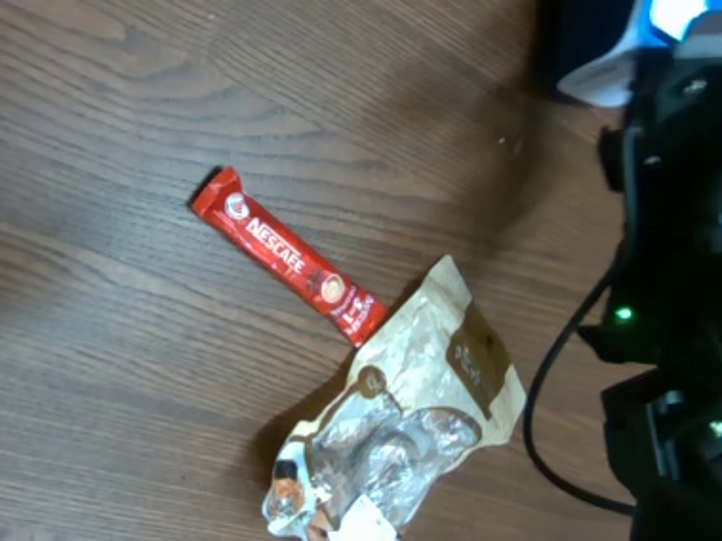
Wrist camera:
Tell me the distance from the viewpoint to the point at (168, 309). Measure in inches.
Around 14.0 in.
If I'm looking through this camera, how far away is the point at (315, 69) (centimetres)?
Around 39.2 cm.
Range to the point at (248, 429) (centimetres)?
Around 39.2 cm.
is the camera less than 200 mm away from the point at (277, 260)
No.
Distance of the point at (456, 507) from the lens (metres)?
Around 0.496 m.
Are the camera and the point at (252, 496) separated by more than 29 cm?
Yes.
